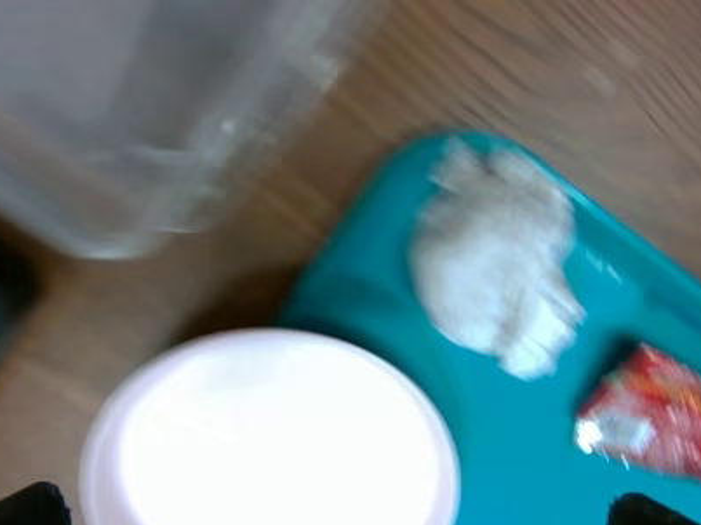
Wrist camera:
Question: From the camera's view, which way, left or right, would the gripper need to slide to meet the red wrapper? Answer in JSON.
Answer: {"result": "right"}

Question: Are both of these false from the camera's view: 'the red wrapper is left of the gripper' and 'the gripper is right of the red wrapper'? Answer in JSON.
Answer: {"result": "yes"}

